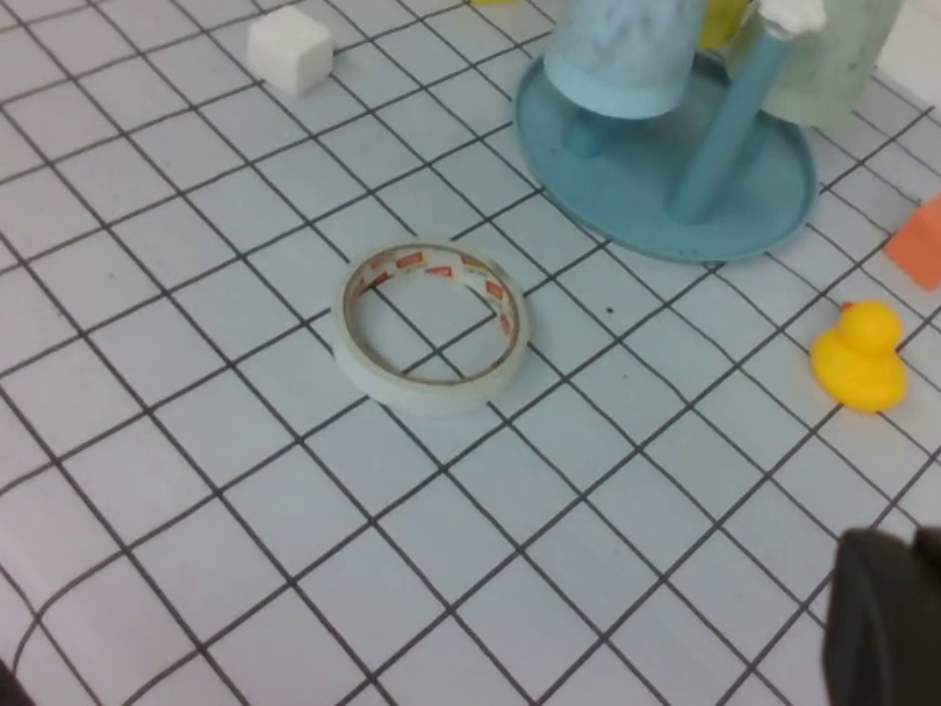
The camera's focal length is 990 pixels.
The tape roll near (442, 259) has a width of 3.6 inches.
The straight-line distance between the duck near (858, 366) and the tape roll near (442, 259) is 8.6 inches.
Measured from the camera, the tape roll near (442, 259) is 19.1 inches away.
